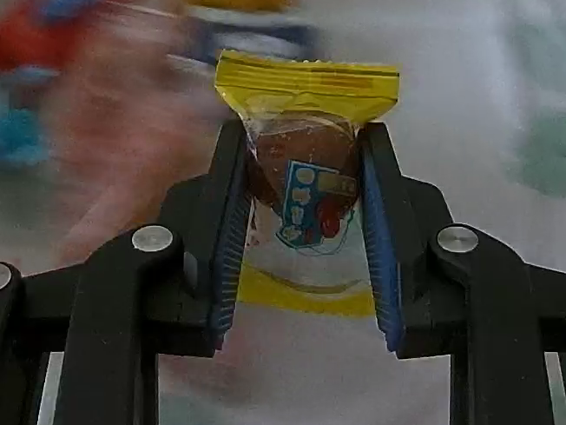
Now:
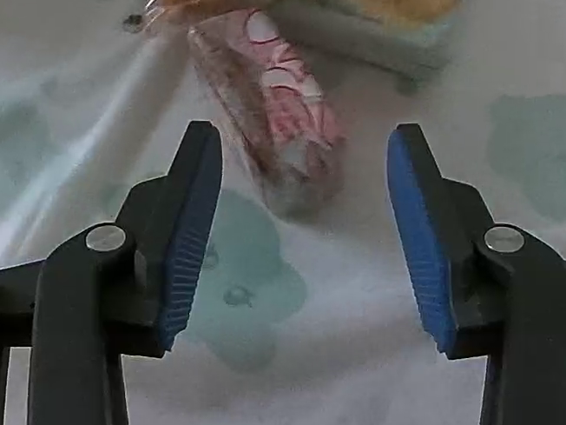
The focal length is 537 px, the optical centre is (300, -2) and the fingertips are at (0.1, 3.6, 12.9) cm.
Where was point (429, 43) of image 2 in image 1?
[296, 245]
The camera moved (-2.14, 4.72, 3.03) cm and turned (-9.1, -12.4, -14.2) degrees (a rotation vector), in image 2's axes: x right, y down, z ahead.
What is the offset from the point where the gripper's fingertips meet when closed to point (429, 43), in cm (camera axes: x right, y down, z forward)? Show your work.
Match in image 1: (296, 245)
Lens distortion: too large to triangulate
Estimated depth ≈ 15.4 cm
Right of the camera = (x - centre x) * depth / focal length = (429 - 300) * 15.4 / 537 = 3.7 cm
Down from the camera = (y - centre y) * depth / focal length = (43 - (-2)) * 15.4 / 537 = 1.3 cm
Offset = (right, down, depth) - fingertips = (3.7, 1.3, 15.4) - (0.1, 3.6, 12.9) = (3.6, -2.3, 2.5) cm
Between the fingers? no
